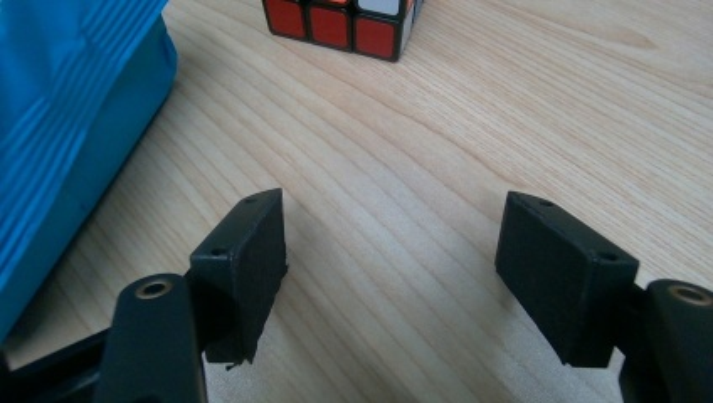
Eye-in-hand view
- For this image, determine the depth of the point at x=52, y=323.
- 9.9 centimeters.
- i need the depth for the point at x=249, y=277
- 7.2 centimeters.
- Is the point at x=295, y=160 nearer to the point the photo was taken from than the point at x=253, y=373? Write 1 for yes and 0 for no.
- 0
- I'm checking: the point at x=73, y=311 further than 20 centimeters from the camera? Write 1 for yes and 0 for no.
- 0
